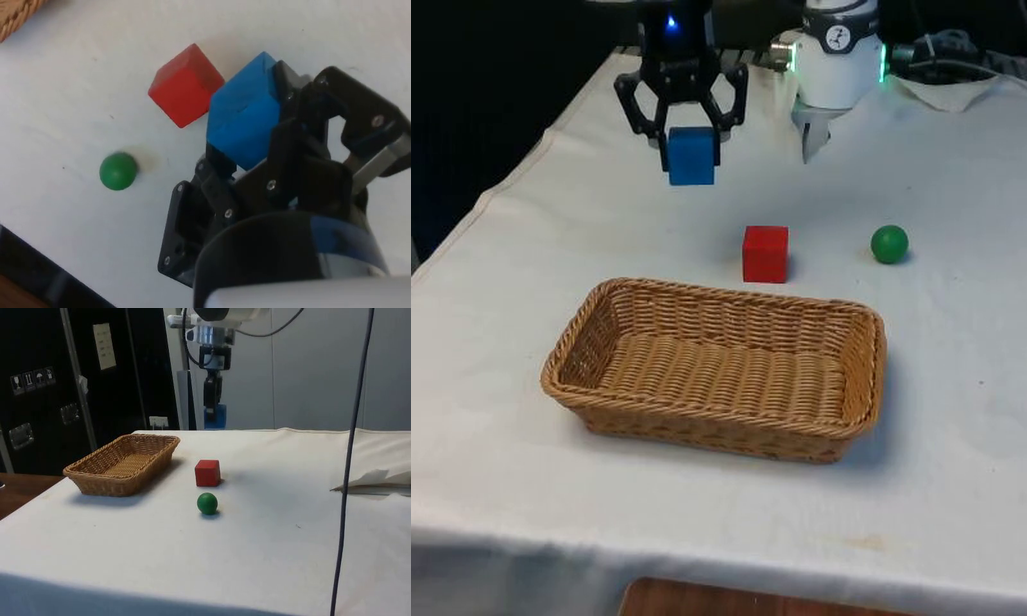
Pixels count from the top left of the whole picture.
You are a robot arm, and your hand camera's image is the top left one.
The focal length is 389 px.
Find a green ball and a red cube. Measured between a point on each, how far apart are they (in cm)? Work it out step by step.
Green ball: at (117, 171), depth ~ 44.4 cm
Red cube: at (186, 85), depth ~ 34.8 cm
Gap across the image ~ 11.5 cm
Depth gap = 44.4 - 34.8 = 9.6 cm
Straight-line distance = sqrt(gap across the image**2 + depth gap**2) = sqrt(11.5**2 + 9.6**2) = 15.0 cm
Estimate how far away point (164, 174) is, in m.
0.488
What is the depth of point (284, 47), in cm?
36.7
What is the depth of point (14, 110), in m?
0.452
